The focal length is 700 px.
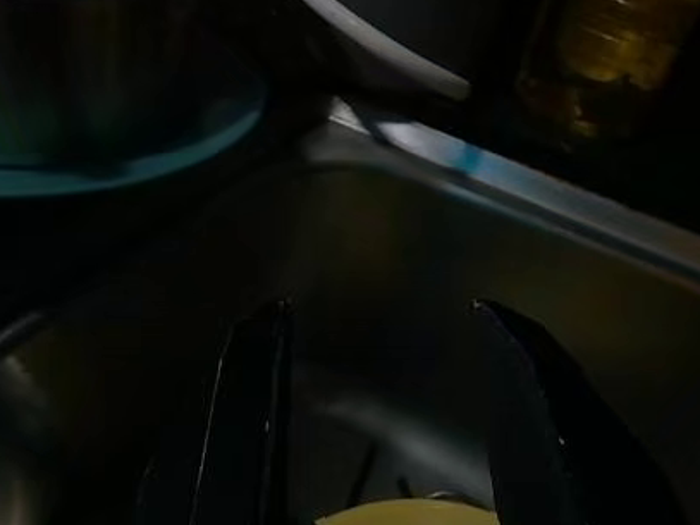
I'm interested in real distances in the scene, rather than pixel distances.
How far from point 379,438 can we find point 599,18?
0.293 meters

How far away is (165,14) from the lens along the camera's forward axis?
253mm

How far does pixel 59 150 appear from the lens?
0.837ft

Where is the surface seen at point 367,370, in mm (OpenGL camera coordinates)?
(10, -68, -446)

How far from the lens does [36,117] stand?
0.244 meters

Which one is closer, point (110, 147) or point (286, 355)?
point (286, 355)

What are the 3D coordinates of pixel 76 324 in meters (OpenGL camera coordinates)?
(-0.105, -0.023, -0.263)

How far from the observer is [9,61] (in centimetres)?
22.9

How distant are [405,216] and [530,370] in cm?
30.4

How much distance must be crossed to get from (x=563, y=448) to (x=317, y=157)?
0.318 metres

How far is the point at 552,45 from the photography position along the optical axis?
41.5 cm

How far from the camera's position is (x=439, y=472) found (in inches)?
18.02

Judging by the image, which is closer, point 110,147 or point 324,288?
point 110,147

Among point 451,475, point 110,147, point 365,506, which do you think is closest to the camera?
point 110,147

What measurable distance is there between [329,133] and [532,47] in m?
0.137

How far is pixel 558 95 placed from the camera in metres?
0.419

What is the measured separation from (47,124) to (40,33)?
1.36 inches

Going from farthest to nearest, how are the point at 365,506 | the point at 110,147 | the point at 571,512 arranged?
the point at 365,506 > the point at 110,147 > the point at 571,512

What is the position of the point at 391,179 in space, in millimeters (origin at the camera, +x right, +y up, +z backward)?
(23, 47, -388)

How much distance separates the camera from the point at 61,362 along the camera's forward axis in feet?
0.863

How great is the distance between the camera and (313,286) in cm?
40.1

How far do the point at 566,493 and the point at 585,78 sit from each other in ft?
1.243
